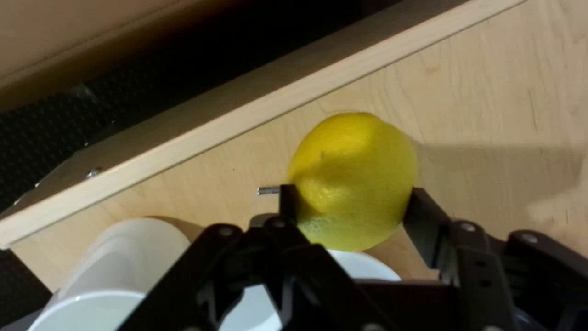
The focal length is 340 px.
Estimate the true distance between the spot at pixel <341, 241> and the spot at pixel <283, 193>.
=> 3.7 centimeters
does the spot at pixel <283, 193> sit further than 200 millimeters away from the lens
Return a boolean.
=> False
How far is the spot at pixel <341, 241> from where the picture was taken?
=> 16.2 centimeters
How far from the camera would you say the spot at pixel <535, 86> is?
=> 30.1 centimeters
